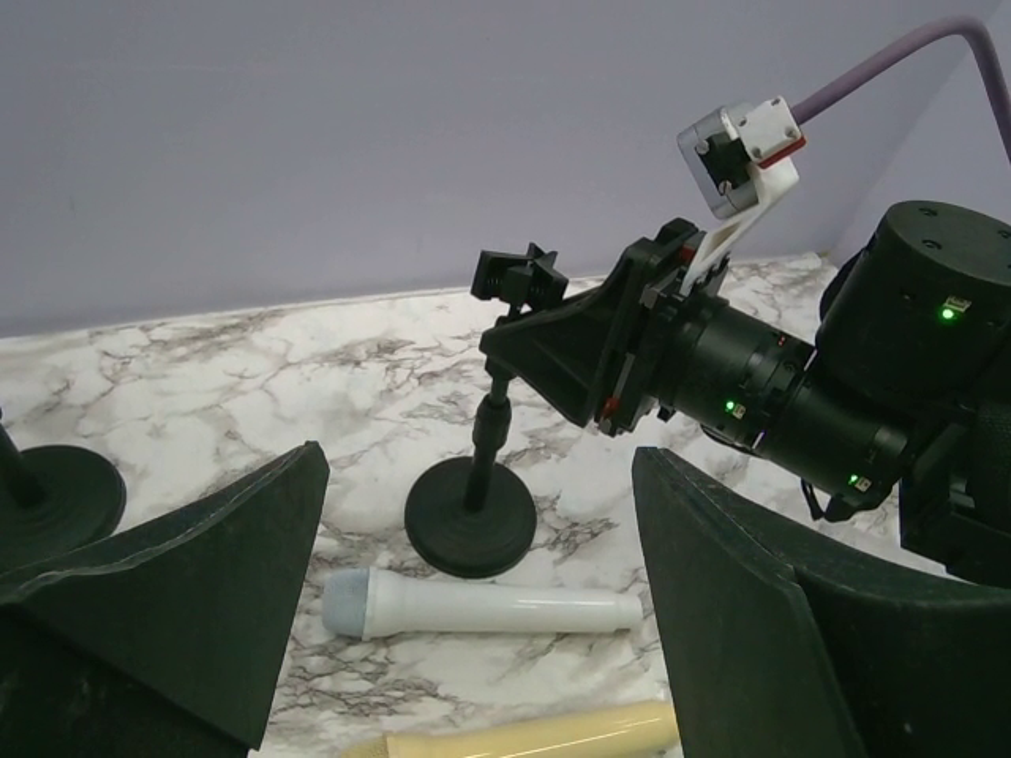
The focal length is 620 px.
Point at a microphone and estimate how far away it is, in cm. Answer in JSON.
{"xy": [370, 604], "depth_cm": 41.1}
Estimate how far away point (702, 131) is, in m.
0.244
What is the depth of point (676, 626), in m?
0.115
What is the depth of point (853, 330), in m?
0.233
